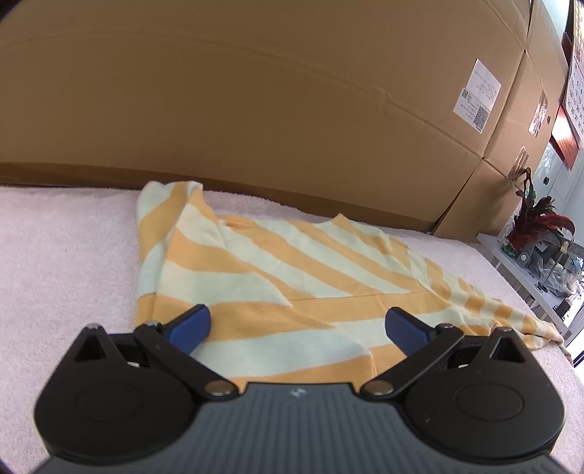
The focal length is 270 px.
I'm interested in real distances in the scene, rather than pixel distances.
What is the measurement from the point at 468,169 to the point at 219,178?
1.180 feet

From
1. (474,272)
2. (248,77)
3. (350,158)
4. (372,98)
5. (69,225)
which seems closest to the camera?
(69,225)

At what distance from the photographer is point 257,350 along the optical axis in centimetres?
13.8

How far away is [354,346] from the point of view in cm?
15.4

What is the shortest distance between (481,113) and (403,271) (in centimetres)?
26.4

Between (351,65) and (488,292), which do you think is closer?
(351,65)

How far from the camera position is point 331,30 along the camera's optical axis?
0.641ft

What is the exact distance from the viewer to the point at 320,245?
25.2 centimetres

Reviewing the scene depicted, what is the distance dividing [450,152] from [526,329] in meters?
0.260

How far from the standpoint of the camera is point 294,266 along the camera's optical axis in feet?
0.704

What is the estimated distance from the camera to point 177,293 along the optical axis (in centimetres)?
14.9

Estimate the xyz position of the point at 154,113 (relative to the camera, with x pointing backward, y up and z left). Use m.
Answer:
(-0.206, 0.120, 0.135)

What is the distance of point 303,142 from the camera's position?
0.272 meters

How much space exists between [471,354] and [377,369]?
8.4cm

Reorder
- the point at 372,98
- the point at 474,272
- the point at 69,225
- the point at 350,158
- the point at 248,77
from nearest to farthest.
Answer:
the point at 69,225
the point at 248,77
the point at 372,98
the point at 350,158
the point at 474,272

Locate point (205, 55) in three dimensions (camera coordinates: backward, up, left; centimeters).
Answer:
(-18.5, 16.3, 8.2)

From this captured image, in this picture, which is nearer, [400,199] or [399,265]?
[399,265]

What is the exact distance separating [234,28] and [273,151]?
135mm

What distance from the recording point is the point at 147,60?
6.68 inches

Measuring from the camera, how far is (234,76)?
206mm

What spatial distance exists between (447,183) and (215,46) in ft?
1.173

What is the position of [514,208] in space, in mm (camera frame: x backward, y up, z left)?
(-518, 86, -531)

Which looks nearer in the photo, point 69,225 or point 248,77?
point 69,225
